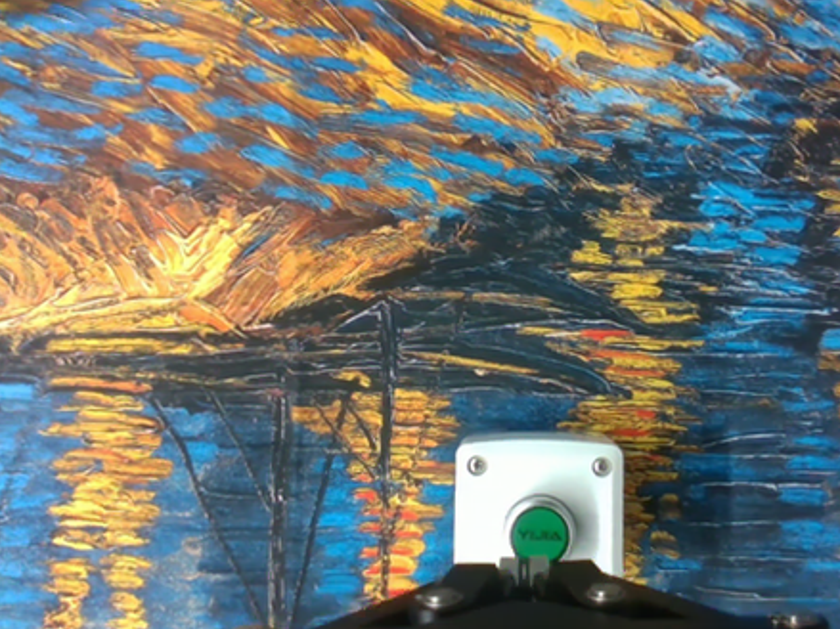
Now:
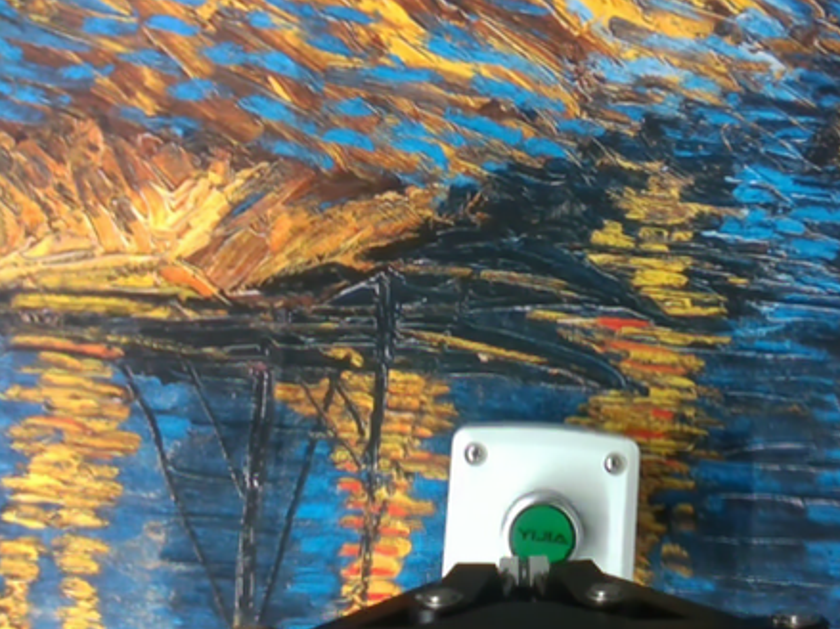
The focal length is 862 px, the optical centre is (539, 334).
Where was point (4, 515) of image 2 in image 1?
[55, 539]
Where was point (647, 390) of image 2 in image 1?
[630, 394]
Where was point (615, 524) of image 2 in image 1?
[604, 521]
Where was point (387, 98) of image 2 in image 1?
[377, 140]
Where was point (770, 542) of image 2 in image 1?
[748, 523]
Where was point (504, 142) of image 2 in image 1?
[486, 174]
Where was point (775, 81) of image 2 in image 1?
[732, 102]
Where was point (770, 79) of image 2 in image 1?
[727, 101]
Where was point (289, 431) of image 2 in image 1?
[308, 449]
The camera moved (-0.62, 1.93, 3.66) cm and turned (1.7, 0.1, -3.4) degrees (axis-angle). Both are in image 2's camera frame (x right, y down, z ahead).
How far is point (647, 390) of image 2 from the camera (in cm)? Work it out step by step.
Match in image 1: (630, 394)
Lens distortion: small
With the camera's turn undone = (630, 394) rotated by (-1.7, -0.1, 3.4) degrees = (624, 425)
Shift in y = 425 - 390 = 35 px
Pixels from centre = 425 - 334 = 91 px
Depth = (focal length × move down - pixels from centre × move ahead) / shift = (862 × 1.93 - 91 × 3.66) / 35 = (1663.66 - 333.06) / 35 = 1330.6 / 35 = 38.0 cm
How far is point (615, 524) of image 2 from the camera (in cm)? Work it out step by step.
Match in image 1: (604, 521)
Lens distortion: small
With the camera's turn undone = (604, 521) rotated by (-1.7, -0.1, 3.4) degrees = (591, 551)
Shift in y = 551 - 524 = 27 px
Pixels from centre = 551 - 334 = 217 px
Depth = (focal length × move down - pixels from centre × move ahead) / shift = (862 × 1.93 - 217 × 3.66) / 27 = (1663.66 - 794.22) / 27 = 869.44 / 27 = 32.2 cm
